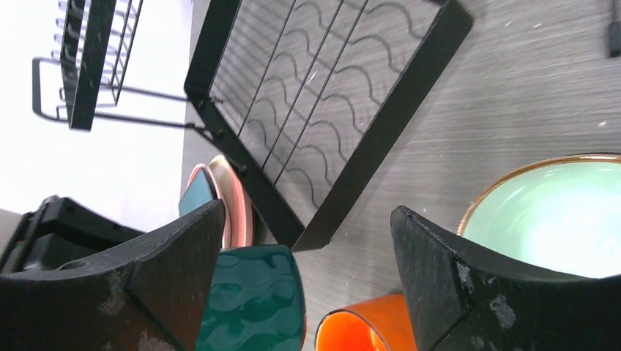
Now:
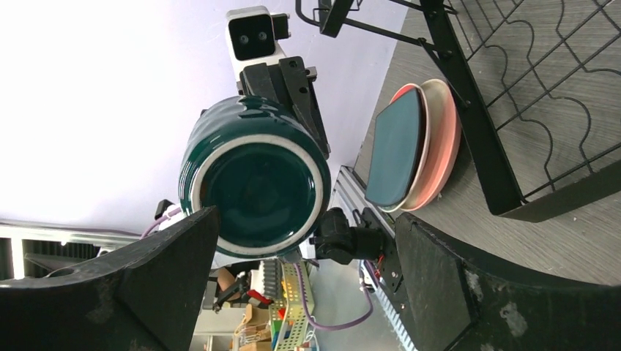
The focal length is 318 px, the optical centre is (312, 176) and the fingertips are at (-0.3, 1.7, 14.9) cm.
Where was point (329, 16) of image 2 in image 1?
[74, 110]
